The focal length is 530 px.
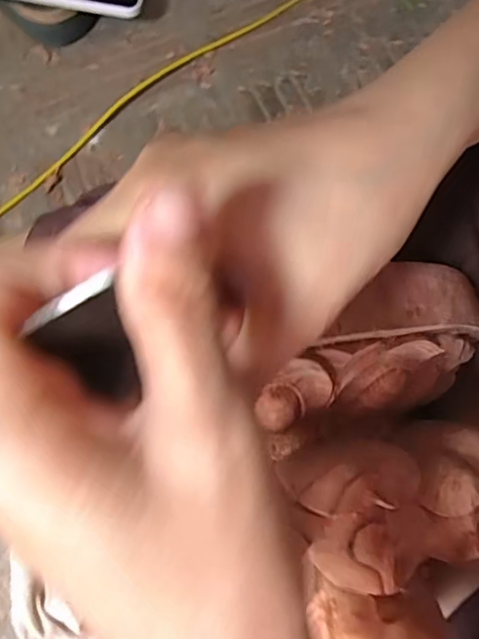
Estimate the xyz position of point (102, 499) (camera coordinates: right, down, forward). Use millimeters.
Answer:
(-25, 32, 99)

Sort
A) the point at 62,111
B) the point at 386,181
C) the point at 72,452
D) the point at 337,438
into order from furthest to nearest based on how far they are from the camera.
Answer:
1. the point at 62,111
2. the point at 337,438
3. the point at 386,181
4. the point at 72,452

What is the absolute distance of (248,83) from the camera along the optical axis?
1.723 ft

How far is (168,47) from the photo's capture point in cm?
53.5

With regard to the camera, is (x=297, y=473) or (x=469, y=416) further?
(x=469, y=416)

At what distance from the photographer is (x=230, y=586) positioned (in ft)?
0.33

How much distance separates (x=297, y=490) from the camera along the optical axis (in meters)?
0.21

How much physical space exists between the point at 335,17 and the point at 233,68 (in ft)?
0.40

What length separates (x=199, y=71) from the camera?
52.9 cm

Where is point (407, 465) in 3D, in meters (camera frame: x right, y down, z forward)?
(0.068, 0.059, 0.217)

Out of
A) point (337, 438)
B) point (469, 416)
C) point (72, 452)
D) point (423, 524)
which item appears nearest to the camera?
point (72, 452)

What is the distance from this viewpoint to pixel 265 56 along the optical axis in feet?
1.75

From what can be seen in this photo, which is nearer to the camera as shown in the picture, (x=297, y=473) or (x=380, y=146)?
(x=380, y=146)

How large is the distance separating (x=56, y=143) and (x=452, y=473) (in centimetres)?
46.7

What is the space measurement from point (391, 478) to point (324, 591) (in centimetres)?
4.9

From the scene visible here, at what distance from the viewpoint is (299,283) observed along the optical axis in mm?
141

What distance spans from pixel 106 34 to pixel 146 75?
6.8 centimetres

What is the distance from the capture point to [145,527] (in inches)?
3.89

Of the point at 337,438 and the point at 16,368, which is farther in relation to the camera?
the point at 337,438

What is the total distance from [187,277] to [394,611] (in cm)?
16.4

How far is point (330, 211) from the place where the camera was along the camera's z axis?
13.9 cm

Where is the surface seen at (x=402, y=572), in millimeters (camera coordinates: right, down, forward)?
(60, 93, 199)

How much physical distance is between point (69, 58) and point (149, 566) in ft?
1.85
